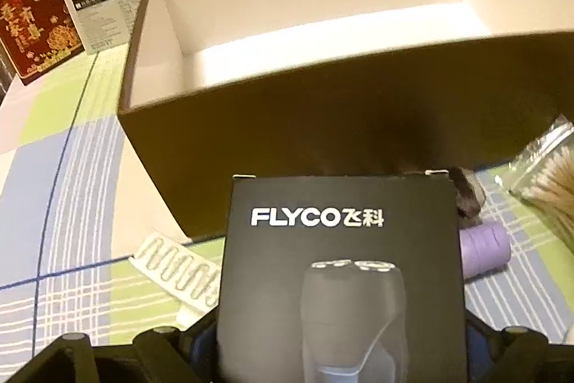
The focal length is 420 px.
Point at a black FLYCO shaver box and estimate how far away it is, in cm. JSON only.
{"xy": [342, 323], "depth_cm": 10.5}
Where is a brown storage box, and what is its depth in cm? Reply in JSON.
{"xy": [239, 60], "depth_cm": 40.6}
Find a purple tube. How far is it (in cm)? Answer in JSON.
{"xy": [485, 247], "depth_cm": 24.5}
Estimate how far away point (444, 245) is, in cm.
11.7
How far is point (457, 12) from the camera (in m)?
0.452
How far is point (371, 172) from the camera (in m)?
0.280
